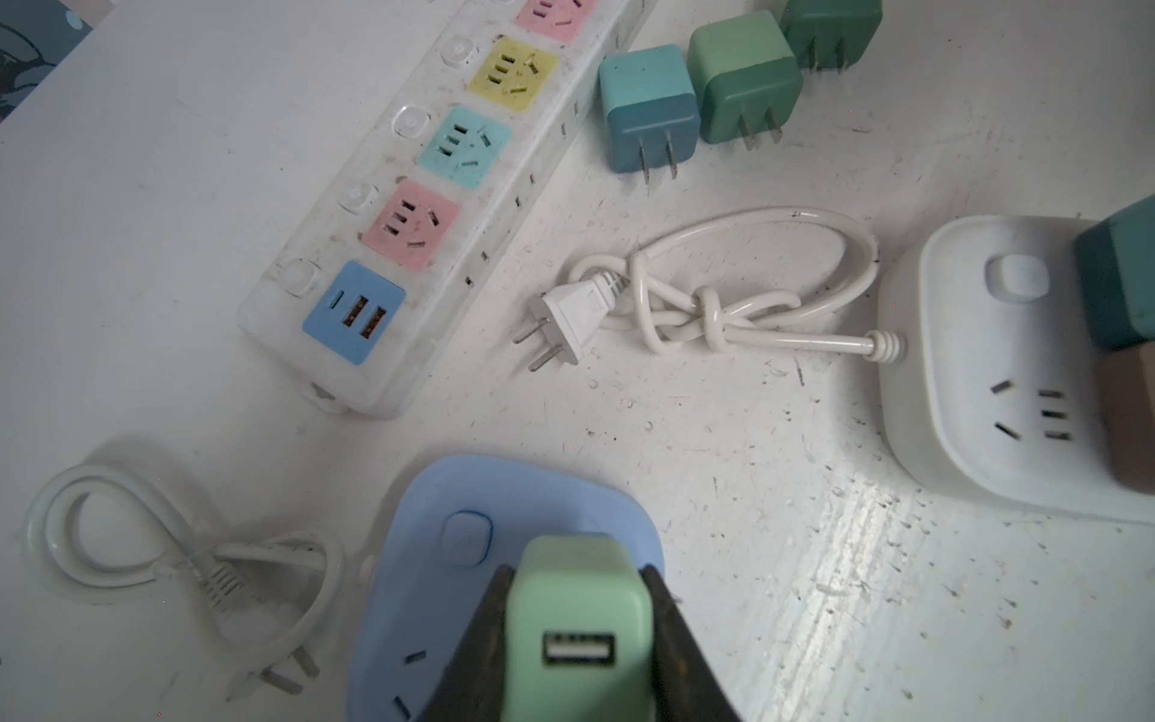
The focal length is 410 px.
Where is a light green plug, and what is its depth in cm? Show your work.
Position in the image: (579, 605)
Edges: (505, 629), (652, 629)
Apparent size = 652 − 505 = 147 px
Physical size ≈ 2.5 cm
Distance = focal length × physical size ÷ apparent size = 410 × 2.5 ÷ 147 = 7.0 cm
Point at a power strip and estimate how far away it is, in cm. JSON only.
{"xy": [358, 304], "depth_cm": 17.0}
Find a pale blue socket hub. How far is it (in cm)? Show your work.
Position in the image: (467, 144)
Edges: (447, 178), (483, 115)
Apparent size = √((483 − 447)² + (178 − 115)²) = 73 px
Physical size ≈ 3.3 cm
Distance = focal length × physical size ÷ apparent size = 410 × 3.3 ÷ 73 = 18.5 cm
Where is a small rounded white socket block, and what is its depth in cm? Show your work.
Position in the image: (1016, 274)
Edges: (1018, 254), (1018, 303)
Apparent size = 303 − 254 = 49 px
Physical size ≈ 1.7 cm
Distance = focal length × physical size ÷ apparent size = 410 × 1.7 ÷ 49 = 14.2 cm
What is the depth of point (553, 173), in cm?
20.8
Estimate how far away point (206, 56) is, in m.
0.263
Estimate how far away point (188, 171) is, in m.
0.239
